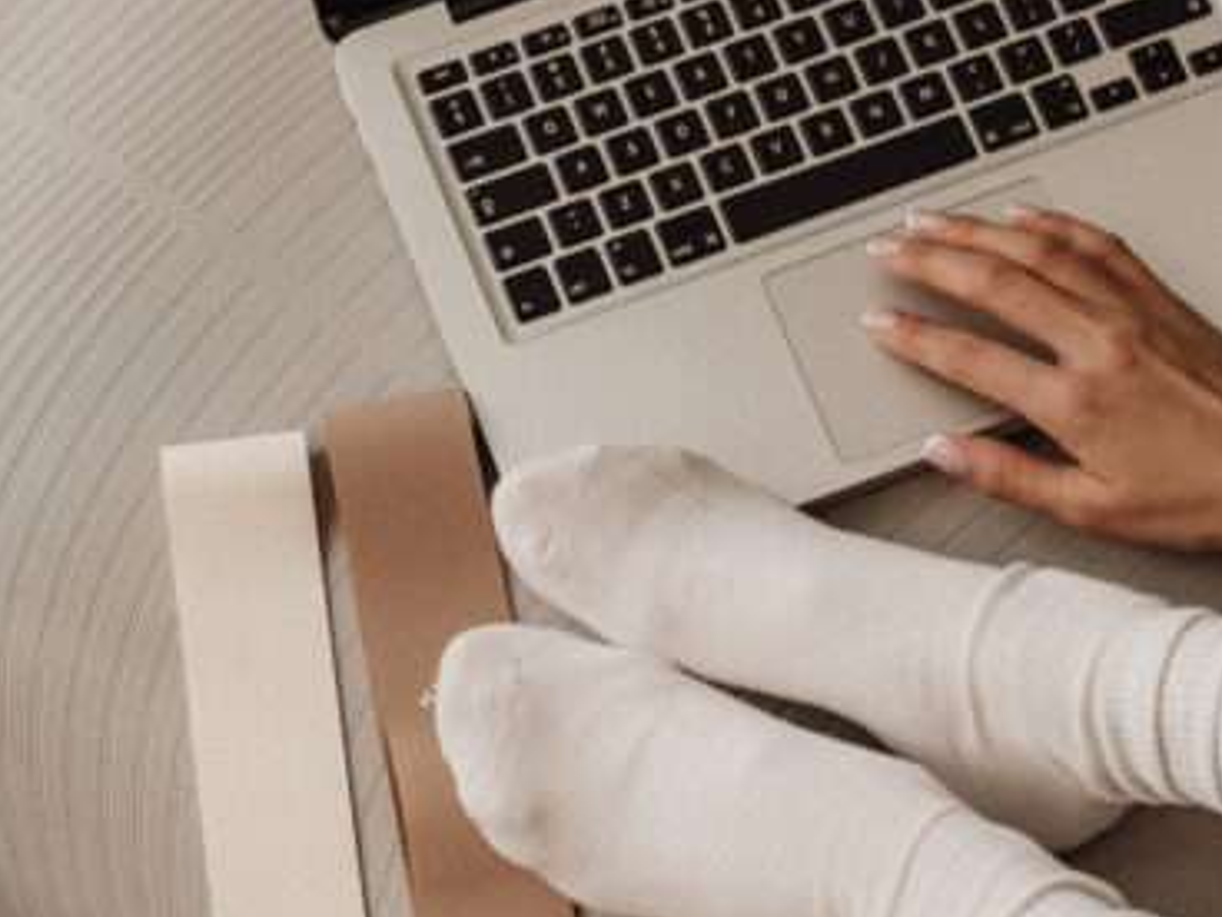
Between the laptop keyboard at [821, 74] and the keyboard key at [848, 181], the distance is 4 centimeters.
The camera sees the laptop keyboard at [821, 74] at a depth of 183 centimeters.
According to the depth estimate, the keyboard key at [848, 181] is 182 centimeters from the camera.
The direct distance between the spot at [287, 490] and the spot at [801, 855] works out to 23 centimeters.
